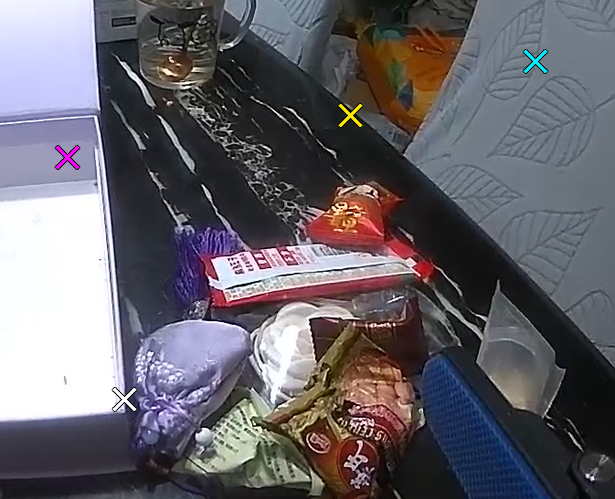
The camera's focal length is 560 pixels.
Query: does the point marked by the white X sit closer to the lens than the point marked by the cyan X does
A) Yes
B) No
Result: A
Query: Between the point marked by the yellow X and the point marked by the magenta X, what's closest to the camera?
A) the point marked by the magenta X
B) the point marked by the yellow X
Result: A
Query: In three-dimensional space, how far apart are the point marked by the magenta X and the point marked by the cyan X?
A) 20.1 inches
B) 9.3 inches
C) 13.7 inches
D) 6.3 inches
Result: A
